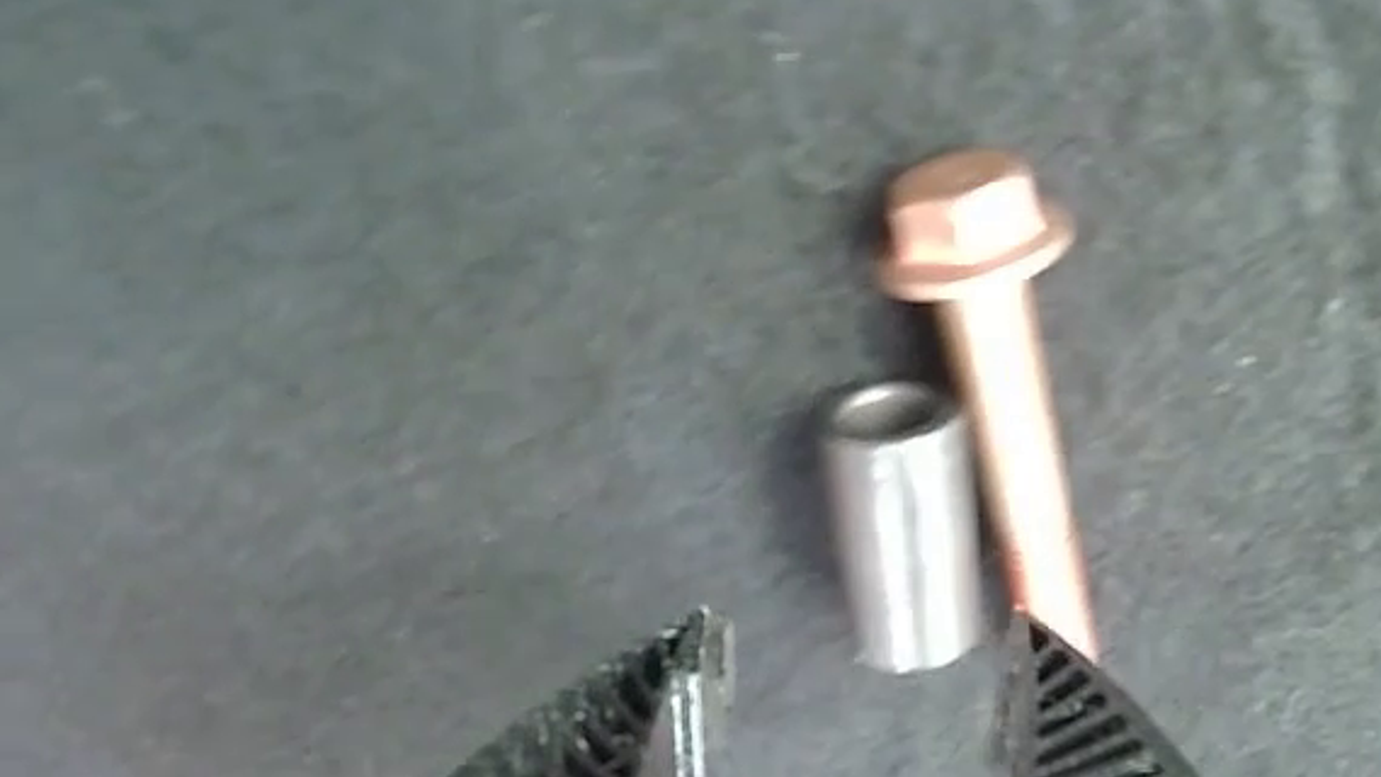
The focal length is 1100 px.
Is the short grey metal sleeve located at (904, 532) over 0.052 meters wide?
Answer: Nope
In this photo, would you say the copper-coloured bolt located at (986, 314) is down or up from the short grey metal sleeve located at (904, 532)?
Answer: Up
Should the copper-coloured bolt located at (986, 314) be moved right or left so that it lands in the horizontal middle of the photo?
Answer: Left
